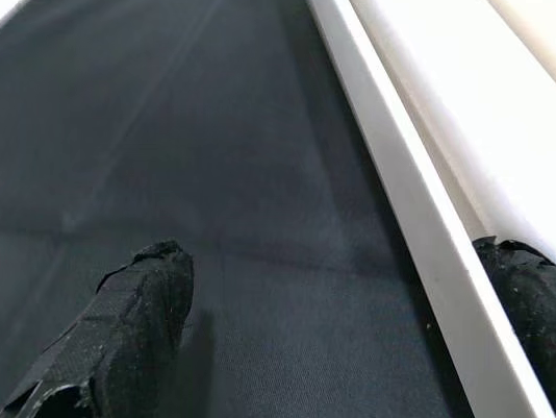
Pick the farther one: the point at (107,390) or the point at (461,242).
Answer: The point at (461,242) lies farther out.
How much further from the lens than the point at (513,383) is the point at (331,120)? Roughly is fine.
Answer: The point at (331,120) sits 5 inches further back.
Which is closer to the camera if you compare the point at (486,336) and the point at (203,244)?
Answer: The closer one is the point at (486,336).
